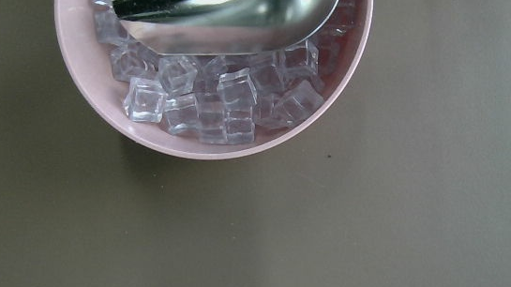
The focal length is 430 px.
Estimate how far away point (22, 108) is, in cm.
37.4
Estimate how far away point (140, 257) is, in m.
0.367
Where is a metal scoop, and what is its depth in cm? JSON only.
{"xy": [180, 10], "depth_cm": 27.2}
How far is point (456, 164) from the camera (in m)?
0.354
